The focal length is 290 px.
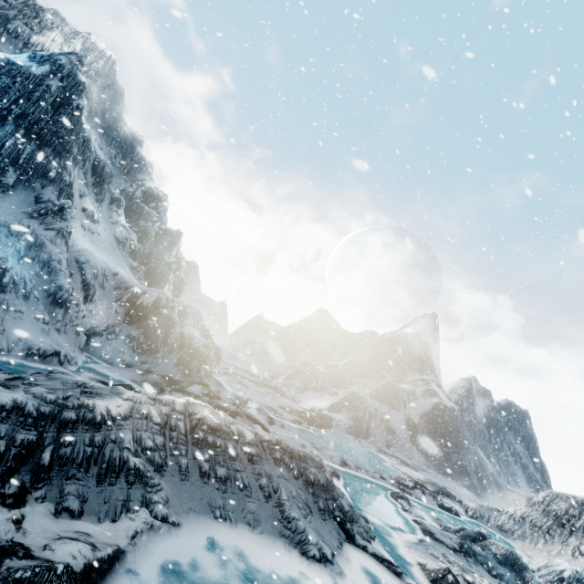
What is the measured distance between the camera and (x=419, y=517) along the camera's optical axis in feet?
49.7

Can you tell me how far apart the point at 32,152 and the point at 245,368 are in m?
60.8

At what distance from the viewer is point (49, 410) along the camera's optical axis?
18.9ft

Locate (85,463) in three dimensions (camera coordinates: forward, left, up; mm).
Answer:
(5672, 4015, -3323)

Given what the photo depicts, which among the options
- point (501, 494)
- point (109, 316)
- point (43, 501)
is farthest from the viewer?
point (501, 494)

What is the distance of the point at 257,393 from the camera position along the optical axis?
34.2 m

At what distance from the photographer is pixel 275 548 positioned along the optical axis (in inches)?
271

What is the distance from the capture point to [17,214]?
18.1 m

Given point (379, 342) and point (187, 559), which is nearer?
point (187, 559)

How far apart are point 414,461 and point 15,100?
53.0 m

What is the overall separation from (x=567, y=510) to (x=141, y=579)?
3004 cm

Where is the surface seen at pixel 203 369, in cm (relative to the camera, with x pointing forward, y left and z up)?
(2066, 623, -545)

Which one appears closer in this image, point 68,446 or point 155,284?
point 68,446

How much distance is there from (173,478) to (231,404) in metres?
10.1

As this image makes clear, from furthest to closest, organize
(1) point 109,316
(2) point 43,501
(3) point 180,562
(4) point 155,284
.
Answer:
1. (4) point 155,284
2. (1) point 109,316
3. (3) point 180,562
4. (2) point 43,501

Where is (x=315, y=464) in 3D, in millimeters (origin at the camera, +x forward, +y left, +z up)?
(10453, -833, -6190)

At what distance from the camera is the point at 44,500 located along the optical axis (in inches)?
191

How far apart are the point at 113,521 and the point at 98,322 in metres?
15.4

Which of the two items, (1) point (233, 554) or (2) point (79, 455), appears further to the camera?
(1) point (233, 554)

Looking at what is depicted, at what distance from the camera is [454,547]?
12.2m

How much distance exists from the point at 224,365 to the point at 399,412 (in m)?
34.9

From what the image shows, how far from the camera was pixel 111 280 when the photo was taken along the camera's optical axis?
70.1ft

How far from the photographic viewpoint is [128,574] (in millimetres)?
4551
